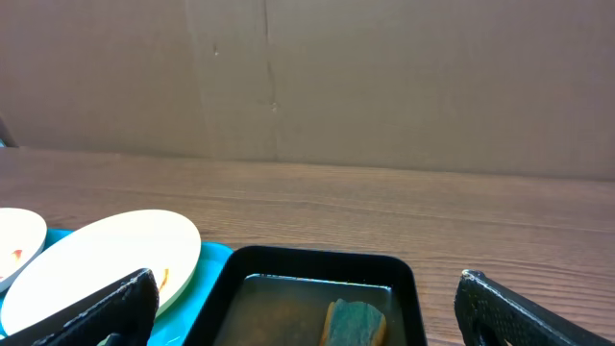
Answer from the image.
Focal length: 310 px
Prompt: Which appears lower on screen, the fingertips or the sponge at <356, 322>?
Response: the sponge at <356, 322>

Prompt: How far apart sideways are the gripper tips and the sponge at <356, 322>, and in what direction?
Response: right by 4.2 centimetres

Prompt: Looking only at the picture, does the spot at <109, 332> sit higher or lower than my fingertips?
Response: lower

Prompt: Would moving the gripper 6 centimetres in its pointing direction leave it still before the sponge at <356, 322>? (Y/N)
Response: Y

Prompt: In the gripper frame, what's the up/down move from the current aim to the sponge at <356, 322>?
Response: down by 15.0 centimetres

